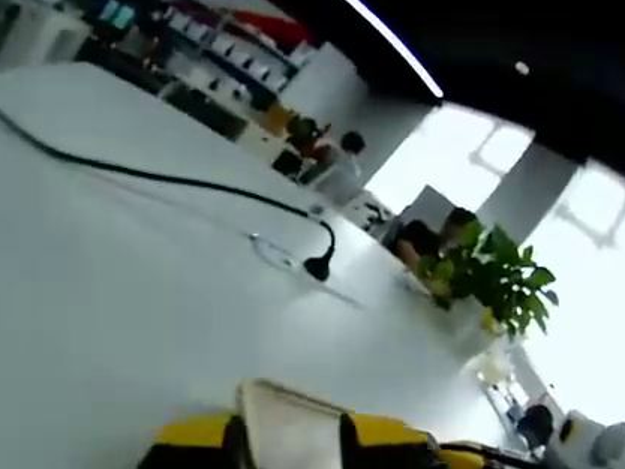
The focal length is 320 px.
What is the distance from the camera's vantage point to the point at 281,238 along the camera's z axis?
0.43m

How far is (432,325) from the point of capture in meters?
0.71

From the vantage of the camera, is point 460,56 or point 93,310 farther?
point 460,56

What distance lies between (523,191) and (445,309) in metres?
2.21

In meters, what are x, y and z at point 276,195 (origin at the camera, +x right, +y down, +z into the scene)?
(-0.073, -0.081, 0.638)

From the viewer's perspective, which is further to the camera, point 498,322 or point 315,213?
point 498,322

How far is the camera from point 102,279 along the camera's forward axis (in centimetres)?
14.7

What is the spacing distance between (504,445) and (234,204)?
2.012 feet

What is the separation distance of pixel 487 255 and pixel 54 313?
97.1 centimetres

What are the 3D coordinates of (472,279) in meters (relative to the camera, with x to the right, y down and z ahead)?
(0.465, 0.116, 0.817)

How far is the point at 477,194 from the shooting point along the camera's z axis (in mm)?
2896

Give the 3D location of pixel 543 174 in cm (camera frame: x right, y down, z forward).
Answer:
(217.1, -64.3, 233.8)

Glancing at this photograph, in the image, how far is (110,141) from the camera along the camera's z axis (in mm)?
299

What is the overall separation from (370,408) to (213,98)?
111.19 inches

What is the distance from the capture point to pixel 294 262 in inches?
15.23

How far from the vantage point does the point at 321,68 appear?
444.8 centimetres

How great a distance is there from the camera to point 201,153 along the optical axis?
0.52 m

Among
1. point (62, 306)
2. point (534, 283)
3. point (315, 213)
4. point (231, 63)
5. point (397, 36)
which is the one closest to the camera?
point (62, 306)

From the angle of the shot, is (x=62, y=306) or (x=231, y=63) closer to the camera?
(x=62, y=306)

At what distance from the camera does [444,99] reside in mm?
3822

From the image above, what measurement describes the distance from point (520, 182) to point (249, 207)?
9.783 feet

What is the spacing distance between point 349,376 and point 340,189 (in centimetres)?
253.1

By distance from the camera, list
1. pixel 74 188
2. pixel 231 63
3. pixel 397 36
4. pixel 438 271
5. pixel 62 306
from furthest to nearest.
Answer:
pixel 231 63 → pixel 397 36 → pixel 438 271 → pixel 74 188 → pixel 62 306
